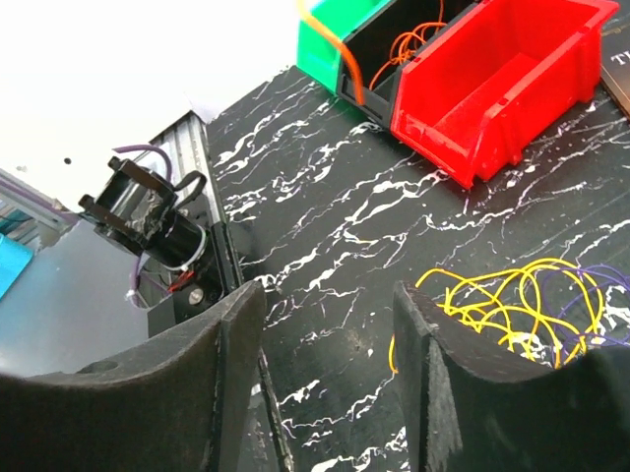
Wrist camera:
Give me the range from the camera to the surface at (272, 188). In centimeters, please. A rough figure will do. The camera is 55 centimeters from the surface at (272, 188).
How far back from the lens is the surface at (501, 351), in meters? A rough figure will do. 0.08 meters or so.
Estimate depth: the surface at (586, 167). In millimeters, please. I'd say 347 millimeters.
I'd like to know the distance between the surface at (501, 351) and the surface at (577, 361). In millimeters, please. The distance is about 47 millimeters.
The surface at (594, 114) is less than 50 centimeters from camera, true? Yes
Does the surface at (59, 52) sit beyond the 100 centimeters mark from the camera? No
